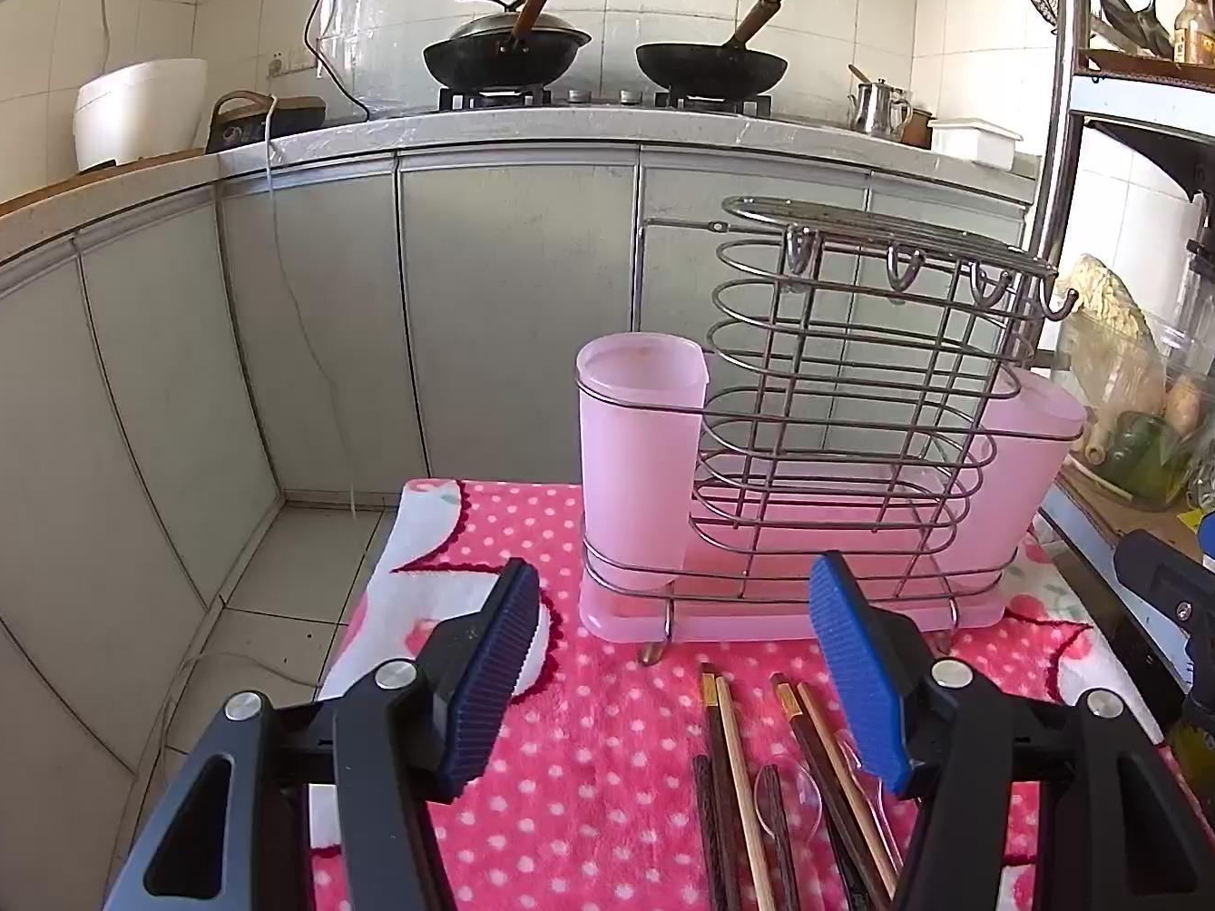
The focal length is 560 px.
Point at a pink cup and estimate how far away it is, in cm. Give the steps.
Pixel: (639, 455)
Edges: (581, 464), (696, 458)
Size in the image = √((696 - 581)² + (464 - 458)²) = 115 px
Actual size ≈ 5.4 cm
Distance from the camera = focal length · actual size / size in the image = 560 · 5.4 / 115 = 26.3 cm
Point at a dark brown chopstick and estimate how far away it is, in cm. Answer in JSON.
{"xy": [765, 787], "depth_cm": 22.2}
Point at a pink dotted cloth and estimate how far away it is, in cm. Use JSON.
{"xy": [573, 852], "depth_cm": 19.0}
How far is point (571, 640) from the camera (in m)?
0.302
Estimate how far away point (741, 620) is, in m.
0.285
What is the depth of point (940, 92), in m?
1.116
